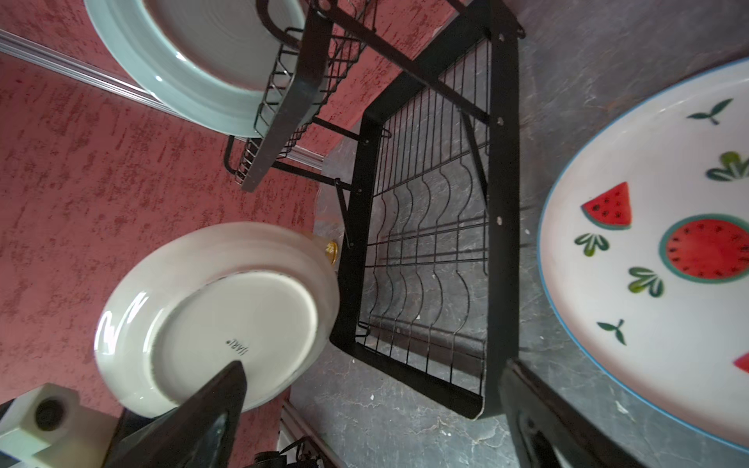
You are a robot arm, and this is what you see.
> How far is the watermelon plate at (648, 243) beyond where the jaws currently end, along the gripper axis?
9.5cm from the fingertips.
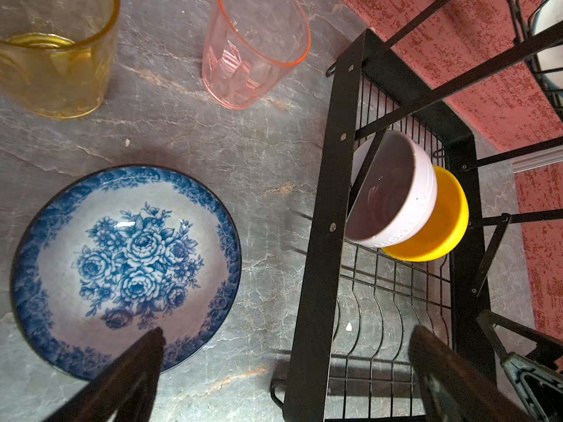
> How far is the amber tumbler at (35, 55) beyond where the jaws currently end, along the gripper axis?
7.3cm from the fingertips.
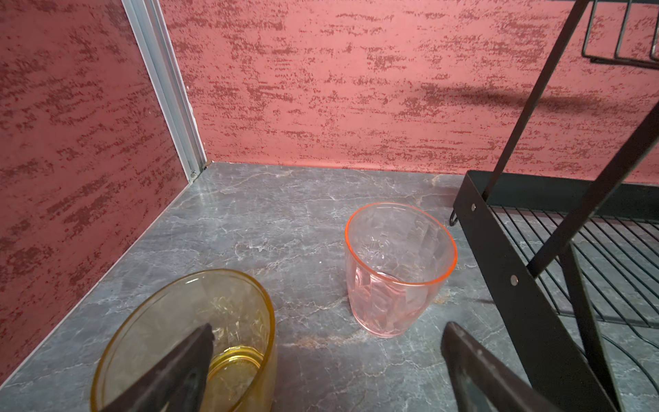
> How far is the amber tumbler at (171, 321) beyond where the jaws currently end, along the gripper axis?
3.9cm from the fingertips.
